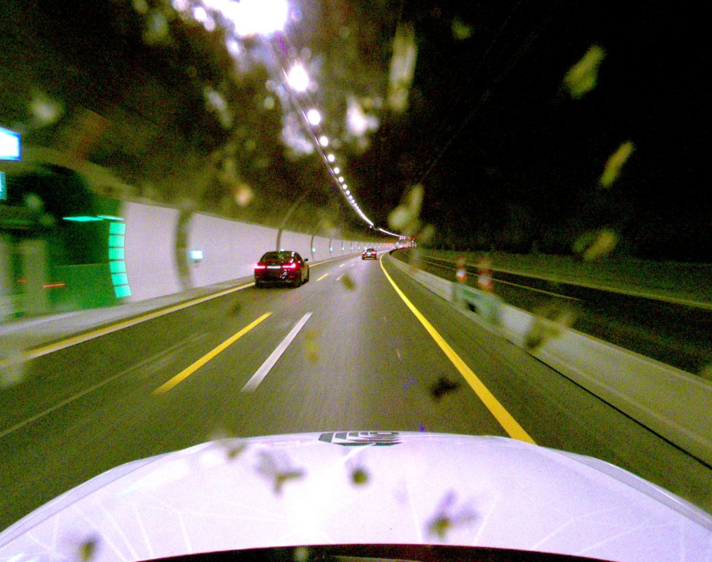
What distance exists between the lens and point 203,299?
50.1 feet

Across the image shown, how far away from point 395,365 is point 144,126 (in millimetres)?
10079

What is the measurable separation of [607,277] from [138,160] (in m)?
17.4

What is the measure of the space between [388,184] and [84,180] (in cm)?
4207

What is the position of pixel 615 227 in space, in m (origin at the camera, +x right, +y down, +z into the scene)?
(10.11, -2.09, 19.29)

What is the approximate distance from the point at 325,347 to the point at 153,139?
362 inches

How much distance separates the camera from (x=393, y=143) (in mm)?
31208

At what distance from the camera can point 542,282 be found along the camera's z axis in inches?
797

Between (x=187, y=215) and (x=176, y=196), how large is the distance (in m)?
1.69

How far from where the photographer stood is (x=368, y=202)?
230 feet

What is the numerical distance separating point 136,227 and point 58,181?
3486mm

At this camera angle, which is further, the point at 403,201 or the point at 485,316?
the point at 403,201

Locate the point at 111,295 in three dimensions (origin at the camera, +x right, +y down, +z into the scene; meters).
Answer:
(-6.76, 0.38, 13.67)

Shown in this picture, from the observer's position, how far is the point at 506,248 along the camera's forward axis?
34589 millimetres

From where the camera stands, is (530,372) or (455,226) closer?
(530,372)

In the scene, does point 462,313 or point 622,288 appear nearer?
point 462,313

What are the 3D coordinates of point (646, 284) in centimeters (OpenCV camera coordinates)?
(963, 8, 1652)

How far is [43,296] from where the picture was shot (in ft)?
40.8

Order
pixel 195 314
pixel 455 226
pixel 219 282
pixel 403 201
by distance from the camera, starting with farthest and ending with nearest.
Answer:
pixel 403 201 → pixel 455 226 → pixel 219 282 → pixel 195 314

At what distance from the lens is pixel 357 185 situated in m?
49.5

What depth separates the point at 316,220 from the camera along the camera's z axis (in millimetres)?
54056

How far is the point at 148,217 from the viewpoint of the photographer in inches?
616

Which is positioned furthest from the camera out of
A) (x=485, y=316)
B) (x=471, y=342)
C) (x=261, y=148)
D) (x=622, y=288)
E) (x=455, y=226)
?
(x=455, y=226)
